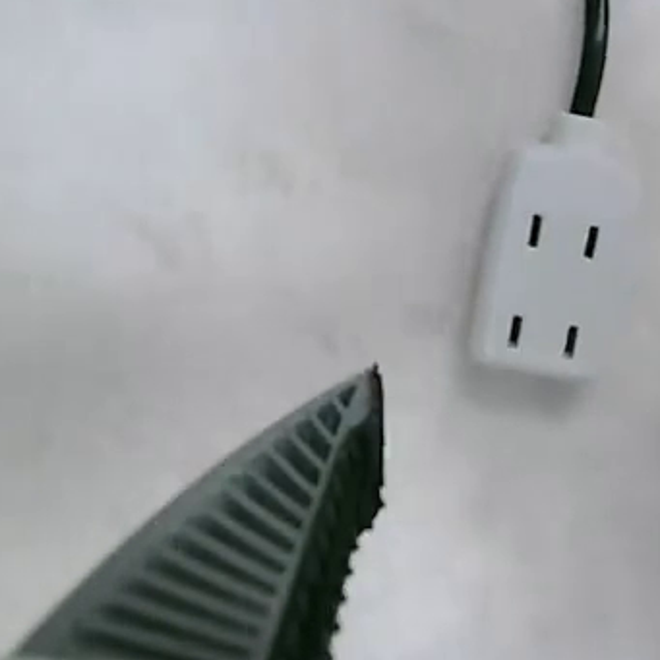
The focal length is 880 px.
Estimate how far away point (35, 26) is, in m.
0.177
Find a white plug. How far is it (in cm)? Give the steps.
Position in the image: (560, 246)
Edges: (539, 374), (587, 119)
Size in the image = sqrt((587 - 539)^2 + (374 - 119)^2) = 259 px
True size: about 5.6 cm
Distance from the camera = focal length * true size / size in the image = 880 * 5.6 / 259 = 19.0 cm
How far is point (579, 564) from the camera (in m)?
0.203
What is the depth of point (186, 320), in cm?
19.3
